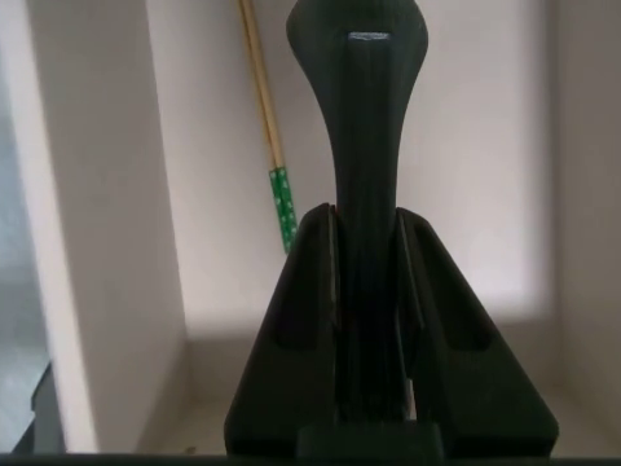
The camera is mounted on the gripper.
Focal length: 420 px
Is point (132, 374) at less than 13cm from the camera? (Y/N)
N
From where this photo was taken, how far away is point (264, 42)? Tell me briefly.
From where the picture was taken, point (264, 42) is about 36.6cm away.
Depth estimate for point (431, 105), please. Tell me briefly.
From where the picture was taken, point (431, 105) is about 35.6cm away.
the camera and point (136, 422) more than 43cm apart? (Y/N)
N
